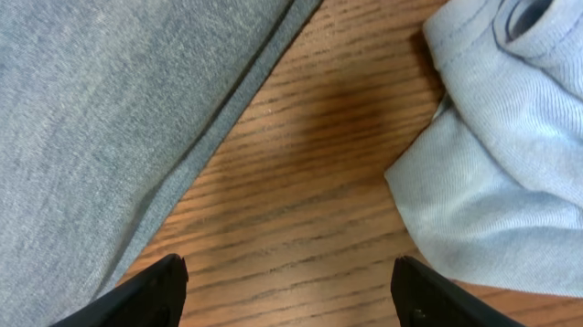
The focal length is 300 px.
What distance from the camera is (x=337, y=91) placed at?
4.54 inches

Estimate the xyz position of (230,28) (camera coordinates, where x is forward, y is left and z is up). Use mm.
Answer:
(112, 23, 52)

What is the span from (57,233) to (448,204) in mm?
176

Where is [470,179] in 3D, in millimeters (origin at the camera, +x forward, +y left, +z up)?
(115, -69, -6)

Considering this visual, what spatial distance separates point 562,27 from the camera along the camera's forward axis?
8.9 cm

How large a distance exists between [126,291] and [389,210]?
99 mm

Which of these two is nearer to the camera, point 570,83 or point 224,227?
point 570,83

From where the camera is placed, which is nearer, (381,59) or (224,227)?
(381,59)

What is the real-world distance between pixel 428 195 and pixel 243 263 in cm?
8.6

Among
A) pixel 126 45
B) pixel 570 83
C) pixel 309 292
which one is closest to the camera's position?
pixel 570 83

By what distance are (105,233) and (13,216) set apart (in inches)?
1.82

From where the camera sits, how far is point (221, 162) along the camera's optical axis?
126 mm

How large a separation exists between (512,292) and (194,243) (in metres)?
0.14

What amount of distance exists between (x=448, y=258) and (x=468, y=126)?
57 mm

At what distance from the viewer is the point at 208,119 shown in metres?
0.12

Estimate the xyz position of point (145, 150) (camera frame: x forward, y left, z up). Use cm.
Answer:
(12.7, 6.3, 0.6)

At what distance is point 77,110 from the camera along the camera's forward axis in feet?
0.41

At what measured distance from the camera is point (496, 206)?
0.381ft

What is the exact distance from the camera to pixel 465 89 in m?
0.10

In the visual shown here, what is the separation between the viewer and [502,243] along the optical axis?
0.390 ft

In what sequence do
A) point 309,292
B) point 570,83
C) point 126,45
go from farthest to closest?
1. point 309,292
2. point 126,45
3. point 570,83

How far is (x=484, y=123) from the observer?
0.11 m
